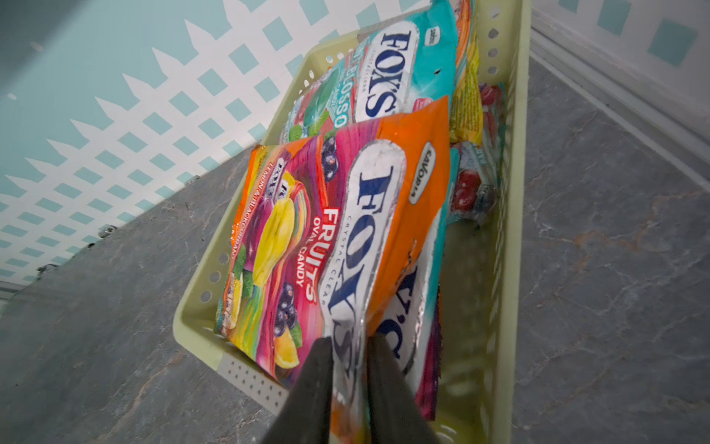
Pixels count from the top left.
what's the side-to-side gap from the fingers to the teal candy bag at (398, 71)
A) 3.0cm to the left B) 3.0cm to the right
B
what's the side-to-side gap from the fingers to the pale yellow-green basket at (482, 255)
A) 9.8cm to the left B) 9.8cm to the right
B
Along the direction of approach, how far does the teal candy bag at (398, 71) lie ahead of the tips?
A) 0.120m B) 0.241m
A
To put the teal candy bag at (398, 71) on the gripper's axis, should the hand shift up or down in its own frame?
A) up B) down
A
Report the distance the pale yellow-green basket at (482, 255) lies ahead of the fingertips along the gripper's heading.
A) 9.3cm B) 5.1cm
A
